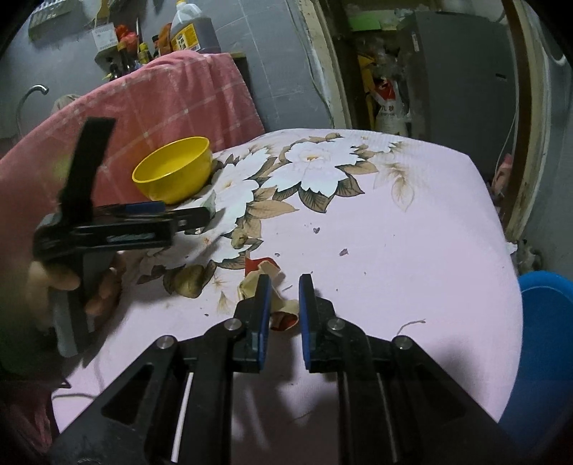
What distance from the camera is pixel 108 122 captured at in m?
0.108

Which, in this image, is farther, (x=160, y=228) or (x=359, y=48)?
(x=359, y=48)

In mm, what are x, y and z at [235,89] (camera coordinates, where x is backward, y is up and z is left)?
(-472, 350, 120)

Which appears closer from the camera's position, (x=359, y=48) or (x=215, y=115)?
(x=215, y=115)

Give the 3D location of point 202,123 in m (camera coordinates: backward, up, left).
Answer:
(-0.414, 0.223, 0.170)

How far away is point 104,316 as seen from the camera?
0.156 m

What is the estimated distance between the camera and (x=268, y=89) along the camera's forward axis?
1.862 feet

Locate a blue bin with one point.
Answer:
[544,343]

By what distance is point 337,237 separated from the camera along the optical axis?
154 millimetres

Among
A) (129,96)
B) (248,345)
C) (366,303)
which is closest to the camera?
(248,345)

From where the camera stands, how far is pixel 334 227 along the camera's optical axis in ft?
0.532

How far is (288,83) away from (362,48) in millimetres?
1099

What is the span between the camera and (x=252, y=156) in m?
0.301

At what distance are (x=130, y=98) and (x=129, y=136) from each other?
0.071 m

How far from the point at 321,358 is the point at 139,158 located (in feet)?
1.292

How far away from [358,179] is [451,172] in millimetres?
99

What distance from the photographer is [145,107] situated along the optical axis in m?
0.292

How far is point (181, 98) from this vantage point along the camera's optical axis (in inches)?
13.77

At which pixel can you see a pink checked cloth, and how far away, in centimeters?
[150,107], 30.2 centimeters
